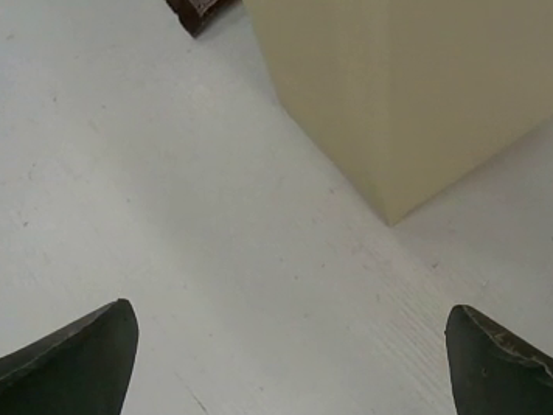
- 3D distance between the point at (333, 5) and the point at (432, 353) (centimeters): 20
- camera range to the point at (333, 5) (centimeters): 22
- the point at (111, 260) distance to camera (centimeters): 39
